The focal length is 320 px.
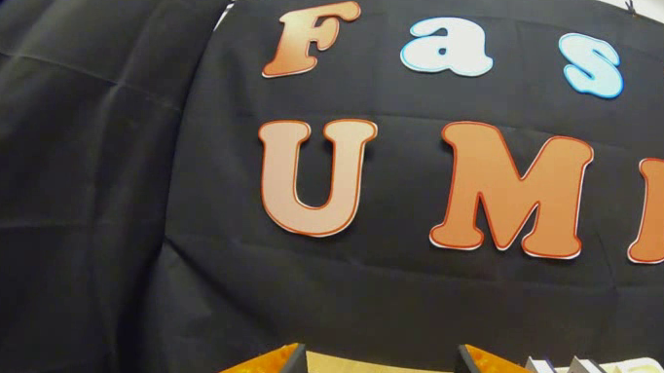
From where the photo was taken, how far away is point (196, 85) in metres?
0.887

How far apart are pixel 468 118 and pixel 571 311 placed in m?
0.632

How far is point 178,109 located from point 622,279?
4.599 ft

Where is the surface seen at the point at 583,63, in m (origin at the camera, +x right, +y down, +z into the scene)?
(0.650, -0.412, 0.577)

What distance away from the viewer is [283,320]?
32.03 inches

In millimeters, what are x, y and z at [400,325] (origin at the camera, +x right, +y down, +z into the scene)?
(167, 403, 708)

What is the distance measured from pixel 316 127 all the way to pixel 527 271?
0.665 m

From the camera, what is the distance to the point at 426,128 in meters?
0.701

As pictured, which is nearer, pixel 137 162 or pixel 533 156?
pixel 533 156

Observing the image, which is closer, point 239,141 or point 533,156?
point 533,156

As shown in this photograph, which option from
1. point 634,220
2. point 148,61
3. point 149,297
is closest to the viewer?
point 634,220

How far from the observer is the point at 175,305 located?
2.800 feet

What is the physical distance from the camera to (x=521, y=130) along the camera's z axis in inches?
24.93

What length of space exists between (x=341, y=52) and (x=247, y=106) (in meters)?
0.310

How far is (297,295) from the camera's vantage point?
796mm

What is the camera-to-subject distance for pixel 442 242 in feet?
2.203

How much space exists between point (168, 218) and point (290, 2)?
0.870 m

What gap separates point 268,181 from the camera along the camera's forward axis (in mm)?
817

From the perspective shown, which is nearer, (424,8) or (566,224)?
(566,224)

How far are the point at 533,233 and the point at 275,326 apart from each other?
76.7 centimetres

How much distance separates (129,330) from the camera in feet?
2.385

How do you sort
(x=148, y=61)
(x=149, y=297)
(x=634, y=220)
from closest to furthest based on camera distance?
1. (x=634, y=220)
2. (x=148, y=61)
3. (x=149, y=297)

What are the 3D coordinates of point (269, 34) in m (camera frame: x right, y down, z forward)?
(-0.212, -0.538, 0.856)
